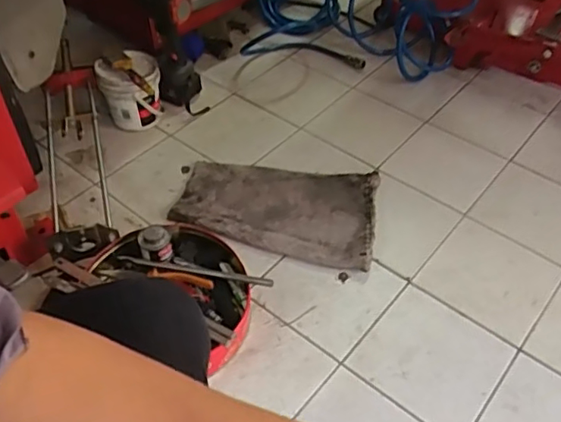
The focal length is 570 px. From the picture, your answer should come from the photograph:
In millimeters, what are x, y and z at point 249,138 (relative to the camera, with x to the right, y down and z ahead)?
(-65, -154, 1218)

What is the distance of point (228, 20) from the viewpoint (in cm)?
151.5

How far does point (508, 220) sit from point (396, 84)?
456 mm

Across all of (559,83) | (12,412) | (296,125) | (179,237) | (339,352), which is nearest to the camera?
(12,412)

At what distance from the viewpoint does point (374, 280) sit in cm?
96.9

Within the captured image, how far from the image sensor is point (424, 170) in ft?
3.810

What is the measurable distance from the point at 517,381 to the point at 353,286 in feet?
0.935

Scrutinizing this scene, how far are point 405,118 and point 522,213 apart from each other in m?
0.340

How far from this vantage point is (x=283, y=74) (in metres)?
1.395

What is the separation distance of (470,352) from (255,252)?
38.6 cm

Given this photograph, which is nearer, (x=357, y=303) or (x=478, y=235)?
(x=357, y=303)

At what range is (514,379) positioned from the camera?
850 millimetres

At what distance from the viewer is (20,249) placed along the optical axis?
3.107 ft

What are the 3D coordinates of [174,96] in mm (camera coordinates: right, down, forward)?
(-235, -254, 1271)

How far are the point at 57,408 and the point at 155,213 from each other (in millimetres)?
788

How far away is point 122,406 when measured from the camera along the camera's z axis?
0.947ft

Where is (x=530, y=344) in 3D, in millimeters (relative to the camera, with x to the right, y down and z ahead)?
(390, 208, 893)

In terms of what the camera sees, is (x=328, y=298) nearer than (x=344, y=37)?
Yes

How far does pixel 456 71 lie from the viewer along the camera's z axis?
4.583 ft

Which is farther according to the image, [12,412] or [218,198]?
[218,198]

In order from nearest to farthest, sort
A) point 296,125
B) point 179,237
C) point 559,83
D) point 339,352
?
point 339,352 → point 179,237 → point 296,125 → point 559,83

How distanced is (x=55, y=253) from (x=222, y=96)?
58.0cm

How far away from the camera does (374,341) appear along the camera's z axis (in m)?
0.898
